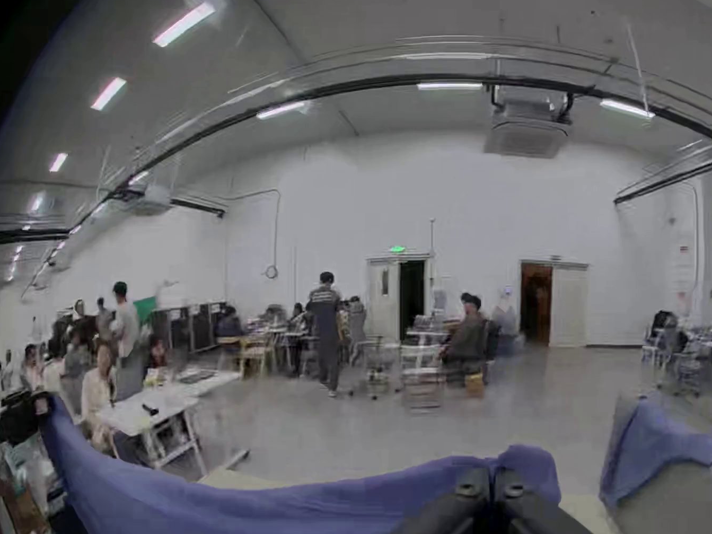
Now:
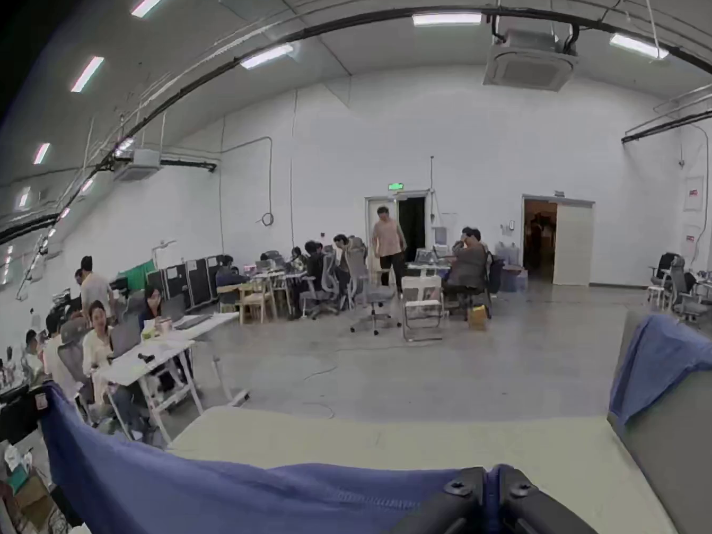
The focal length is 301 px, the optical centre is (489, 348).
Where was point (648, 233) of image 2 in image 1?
[641, 292]
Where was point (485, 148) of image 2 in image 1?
[483, 213]
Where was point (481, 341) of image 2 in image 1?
[478, 409]
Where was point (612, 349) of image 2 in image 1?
[608, 414]
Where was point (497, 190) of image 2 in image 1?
[494, 255]
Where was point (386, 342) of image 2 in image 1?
[384, 408]
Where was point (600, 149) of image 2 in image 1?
[593, 211]
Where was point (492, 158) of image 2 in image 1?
[490, 223]
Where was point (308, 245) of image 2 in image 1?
[310, 304]
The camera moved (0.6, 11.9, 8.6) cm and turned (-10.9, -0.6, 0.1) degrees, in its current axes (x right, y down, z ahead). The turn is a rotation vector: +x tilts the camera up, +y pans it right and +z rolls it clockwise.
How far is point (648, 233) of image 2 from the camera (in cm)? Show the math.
Match in image 1: (641, 292)
Lens distortion: too large to triangulate
Depth by eye ~ 648.4 cm
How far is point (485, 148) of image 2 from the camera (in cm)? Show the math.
Match in image 1: (483, 213)
Lens distortion: too large to triangulate
Depth by eye ~ 561.7 cm
